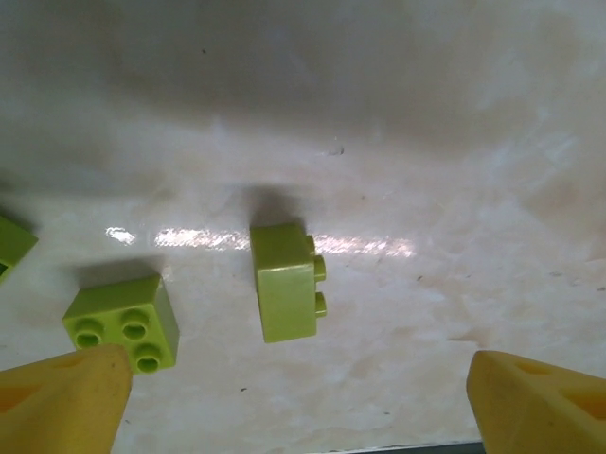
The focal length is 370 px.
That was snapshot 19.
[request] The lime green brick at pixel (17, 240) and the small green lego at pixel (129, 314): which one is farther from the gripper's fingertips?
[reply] lime green brick
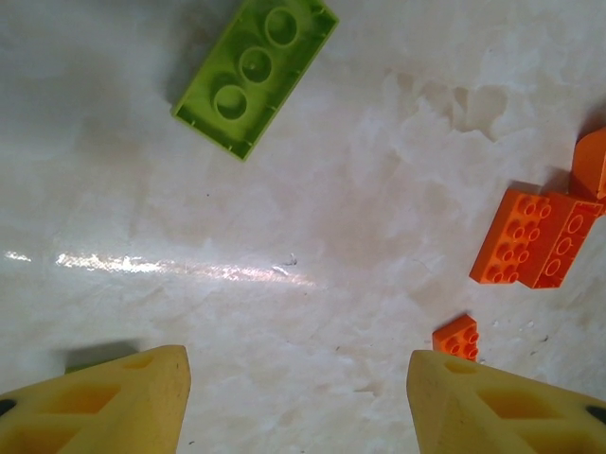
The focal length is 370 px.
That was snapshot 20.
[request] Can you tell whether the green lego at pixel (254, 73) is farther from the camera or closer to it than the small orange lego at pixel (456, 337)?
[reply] closer
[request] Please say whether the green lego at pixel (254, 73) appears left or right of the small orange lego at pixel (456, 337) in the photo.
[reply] left
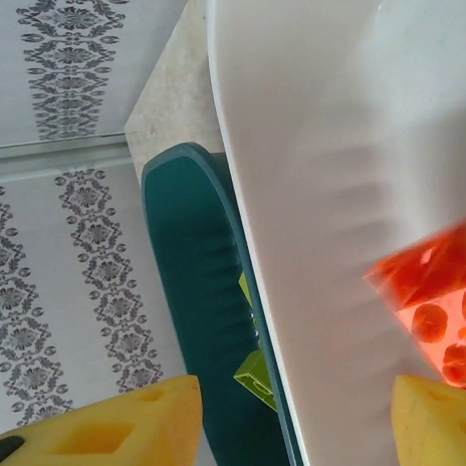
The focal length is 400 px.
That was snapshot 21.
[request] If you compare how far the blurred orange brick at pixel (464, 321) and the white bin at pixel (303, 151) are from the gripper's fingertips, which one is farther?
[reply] white bin
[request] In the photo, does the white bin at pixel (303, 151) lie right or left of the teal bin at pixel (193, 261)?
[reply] right
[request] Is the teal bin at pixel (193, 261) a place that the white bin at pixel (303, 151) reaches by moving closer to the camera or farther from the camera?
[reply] farther
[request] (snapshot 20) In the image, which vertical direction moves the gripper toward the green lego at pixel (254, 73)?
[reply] up
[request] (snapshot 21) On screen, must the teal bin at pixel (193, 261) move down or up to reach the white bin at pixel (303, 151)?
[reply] up
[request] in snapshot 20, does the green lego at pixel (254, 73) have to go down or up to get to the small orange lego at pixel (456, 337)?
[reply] down
